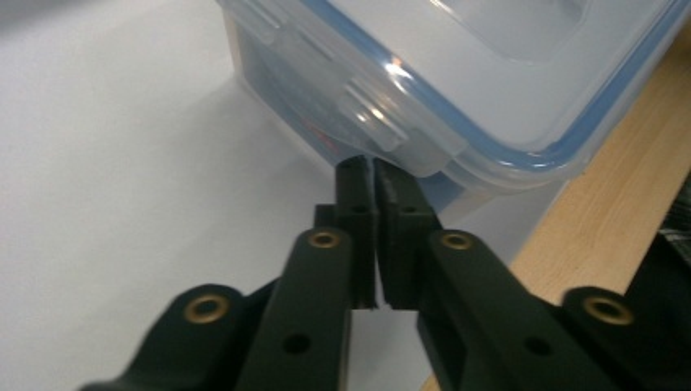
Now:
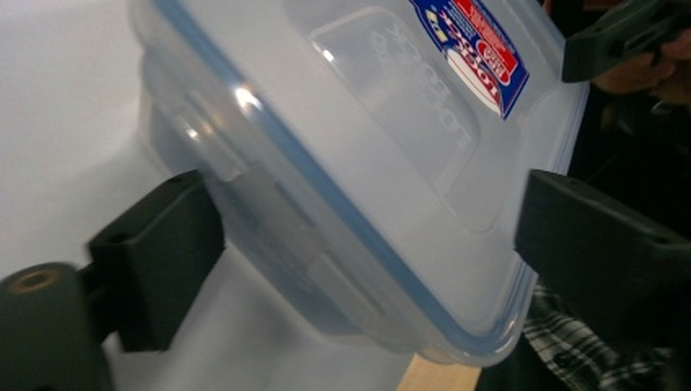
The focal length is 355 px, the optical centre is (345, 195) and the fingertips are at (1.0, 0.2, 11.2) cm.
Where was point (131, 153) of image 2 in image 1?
[230, 87]
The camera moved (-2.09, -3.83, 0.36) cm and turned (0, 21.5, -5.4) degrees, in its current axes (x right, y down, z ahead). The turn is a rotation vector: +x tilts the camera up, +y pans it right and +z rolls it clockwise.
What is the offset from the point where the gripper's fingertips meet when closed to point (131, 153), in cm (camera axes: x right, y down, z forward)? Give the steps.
In image 1: (230, 87)
Lens distortion: small
Without the rotation = (230, 87) rotated by (0, -21.5, 5.4) degrees = (68, 43)
Disparity in y = 43 − 153 = -110 px
Pixels from centre = 43 − 195 = -152 px
Depth = (focal length × move down − pixels from centre × move ahead) ÷ disparity = (355 × (-3.83) − (-152) × 0.36) ÷ (-110) = (-1359.65 − (-54.72)) ÷ (-110) = -1304.93 ÷ (-110) = 11.9 cm
Right of the camera = (x − centre x) × depth ÷ focal length = (131 − 345) × 11.9 ÷ 355 = -7.2 cm
Down from the camera = (y − centre y) × depth ÷ focal length = (153 − 195) × 11.9 ÷ 355 = -1.4 cm
Offset = (right, down, depth) − fingertips = (-7.2, -1.4, 11.9) − (1.0, 0.2, 11.2) = (-8.2, -1.6, 0.7) cm
Between the fingers? no
